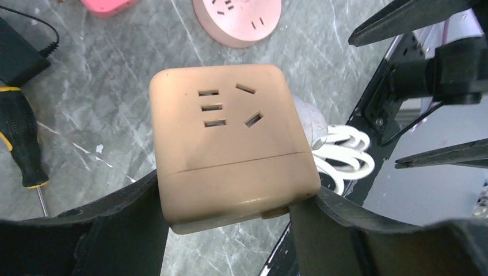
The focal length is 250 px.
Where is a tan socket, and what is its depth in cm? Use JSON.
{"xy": [237, 171], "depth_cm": 8.1}
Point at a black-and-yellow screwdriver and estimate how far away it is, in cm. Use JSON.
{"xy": [17, 119], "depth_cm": 19.4}
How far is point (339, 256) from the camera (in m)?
0.067
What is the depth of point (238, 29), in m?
0.271
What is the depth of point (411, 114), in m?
0.458
